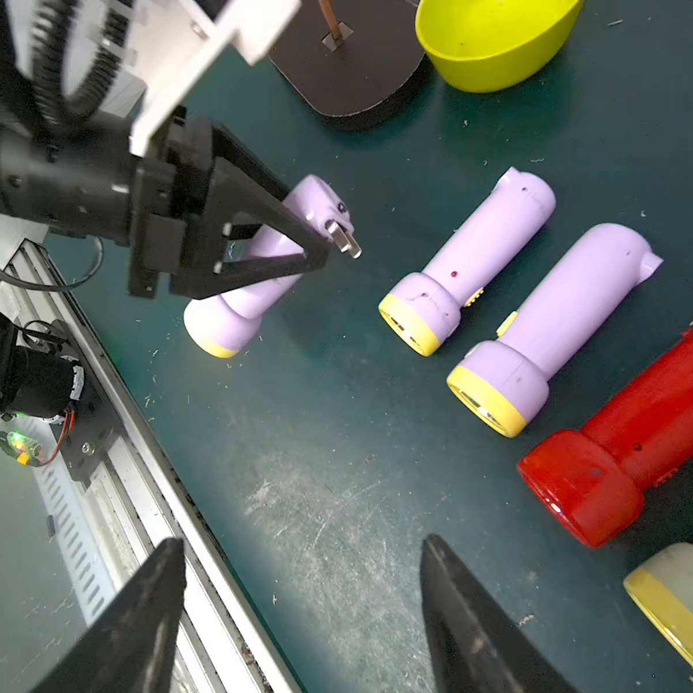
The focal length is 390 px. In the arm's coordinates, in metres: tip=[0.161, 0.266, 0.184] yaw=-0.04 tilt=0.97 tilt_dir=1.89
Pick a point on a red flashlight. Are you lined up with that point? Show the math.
Red flashlight: pixel (663, 420)
Where the gripper would land if it went straight down: (428, 538)
Error right in the picture: about 0.118 m
Error up in the picture: about 0.049 m
Picture right, in the arm's axes = (cos(yaw), sin(yaw)) = (cos(-0.04), sin(-0.04)) = (0.999, -0.040)
Picture up, in the arm's axes = (-sin(yaw), cos(yaw)) = (0.040, 0.999)
Move = error right * picture right + error up * picture up = 0.118 * (0.999, -0.040) + 0.049 * (0.040, 0.999) = (0.120, 0.044) m
Goal = tip + move = (0.161, 0.266) + (0.120, 0.044) = (0.281, 0.310) m
Length of the move = sqrt(0.120^2 + 0.044^2) = 0.128 m
Lined up (within 0.02 m)? 0.128 >= 0.02, so no
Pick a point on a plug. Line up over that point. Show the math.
Plug: pixel (346, 241)
Where the gripper would land if it went straight down: (428, 538)
Error right in the picture: about -0.011 m
Error up in the picture: about 0.148 m
Picture right, in the arm's axes = (cos(yaw), sin(yaw)) = (cos(-0.04), sin(-0.04)) = (0.999, -0.040)
Picture up, in the arm's axes = (-sin(yaw), cos(yaw)) = (0.040, 0.999)
Move = error right * picture right + error up * picture up = -0.011 * (0.999, -0.040) + 0.148 * (0.040, 0.999) = (-0.005, 0.148) m
Goal = tip + move = (0.161, 0.266) + (-0.005, 0.148) = (0.156, 0.414) m
Length of the move = sqrt((-0.005)^2 + 0.148^2) = 0.148 m
Lined up to begin with (within 0.02 m)? 0.148 >= 0.02, so no
